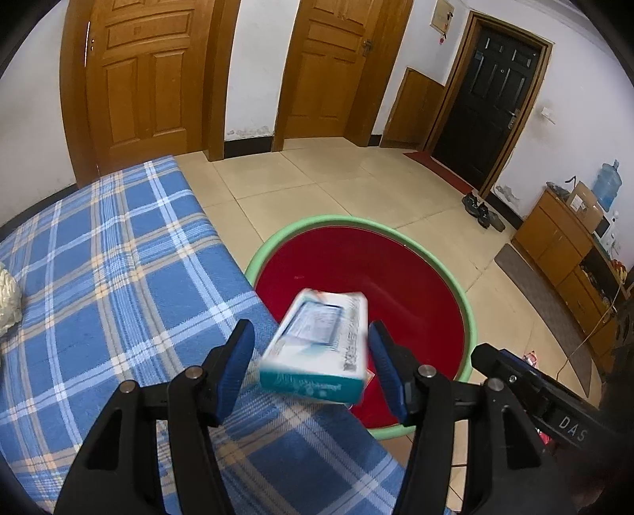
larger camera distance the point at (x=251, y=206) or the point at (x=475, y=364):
point at (x=251, y=206)
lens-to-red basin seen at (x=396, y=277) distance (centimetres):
32.2
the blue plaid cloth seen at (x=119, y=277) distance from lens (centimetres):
15.3
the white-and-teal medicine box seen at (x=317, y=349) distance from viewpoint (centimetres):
10.4
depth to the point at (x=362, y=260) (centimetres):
32.7
